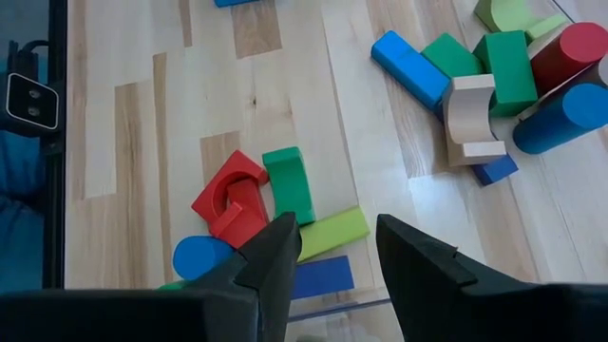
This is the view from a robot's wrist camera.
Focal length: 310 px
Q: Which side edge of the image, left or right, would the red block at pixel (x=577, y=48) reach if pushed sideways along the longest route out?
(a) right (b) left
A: b
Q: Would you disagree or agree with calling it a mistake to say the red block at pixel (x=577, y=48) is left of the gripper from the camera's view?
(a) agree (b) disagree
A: a
